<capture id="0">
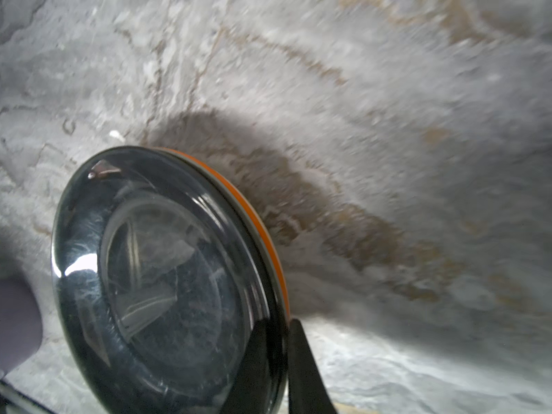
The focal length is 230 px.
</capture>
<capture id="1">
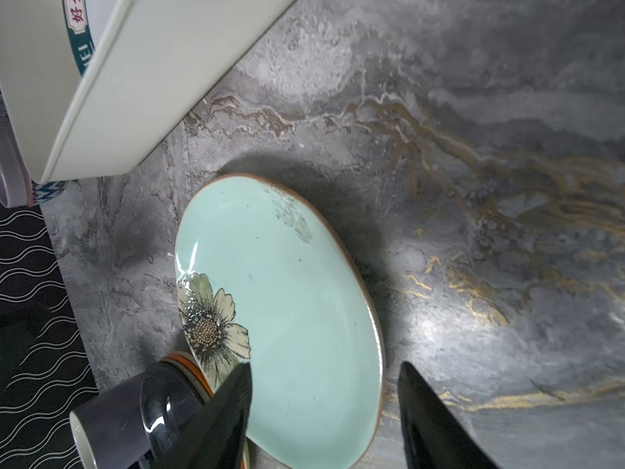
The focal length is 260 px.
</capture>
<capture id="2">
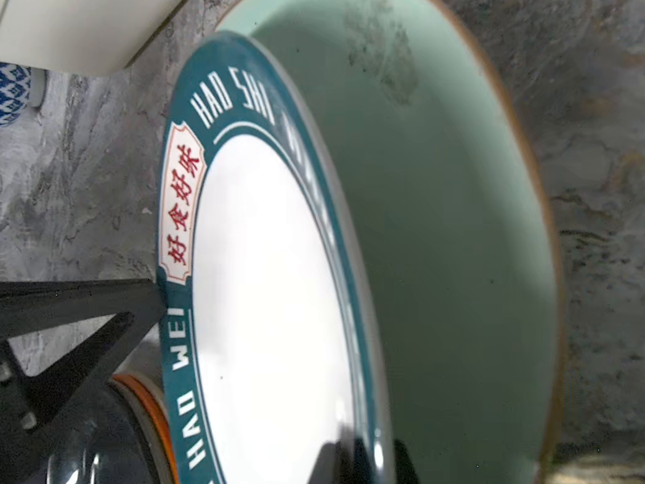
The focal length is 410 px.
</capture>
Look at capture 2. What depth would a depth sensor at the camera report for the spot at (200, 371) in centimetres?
Around 20.2 cm.
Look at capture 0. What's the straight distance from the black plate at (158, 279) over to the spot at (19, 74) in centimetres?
Around 21.3 cm.
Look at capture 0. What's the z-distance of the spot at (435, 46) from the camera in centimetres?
Around 9.4 cm.
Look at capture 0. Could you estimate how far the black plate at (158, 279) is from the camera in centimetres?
Around 12.7 cm.
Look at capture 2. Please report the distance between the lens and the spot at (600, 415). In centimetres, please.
Around 9.8 cm.
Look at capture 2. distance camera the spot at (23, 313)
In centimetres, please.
Around 18.9 cm.
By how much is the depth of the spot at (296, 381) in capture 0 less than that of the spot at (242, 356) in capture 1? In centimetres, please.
16.9 cm.
